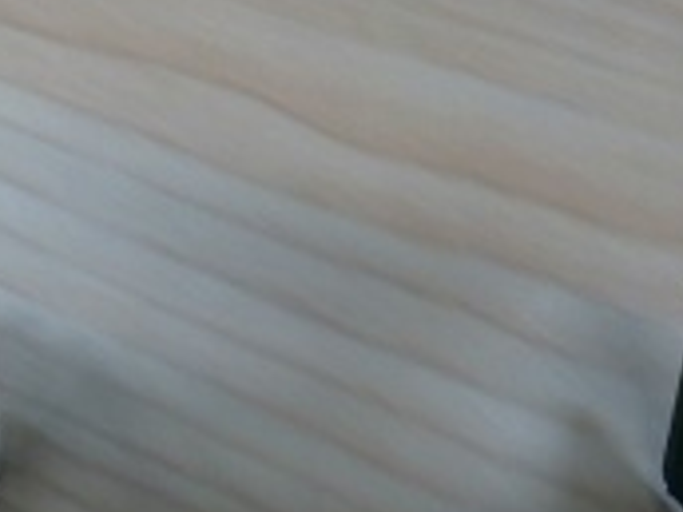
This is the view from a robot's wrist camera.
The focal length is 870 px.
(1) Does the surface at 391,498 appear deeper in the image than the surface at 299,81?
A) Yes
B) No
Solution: B
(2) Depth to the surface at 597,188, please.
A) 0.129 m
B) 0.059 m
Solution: A
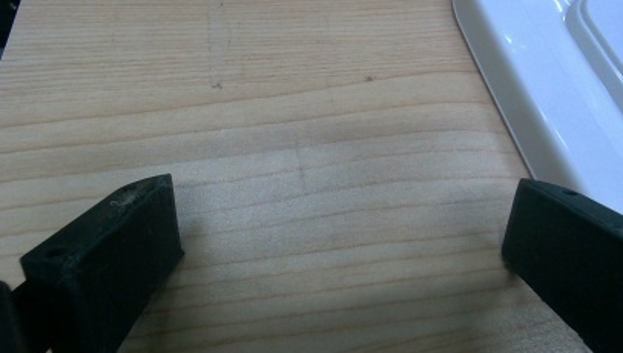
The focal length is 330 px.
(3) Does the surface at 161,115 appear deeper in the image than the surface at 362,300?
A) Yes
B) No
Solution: A
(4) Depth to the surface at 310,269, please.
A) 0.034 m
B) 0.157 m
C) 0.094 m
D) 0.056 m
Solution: C
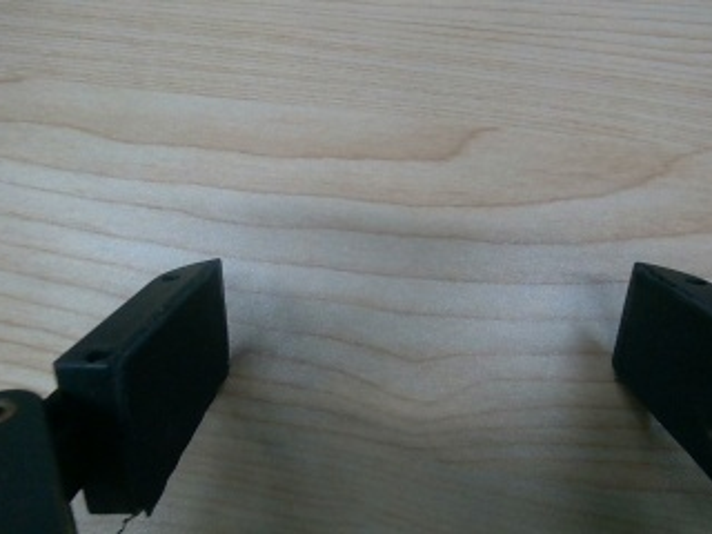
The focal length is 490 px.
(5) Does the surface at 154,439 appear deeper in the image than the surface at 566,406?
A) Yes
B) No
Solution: B
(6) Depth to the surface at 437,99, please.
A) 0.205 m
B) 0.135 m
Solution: B
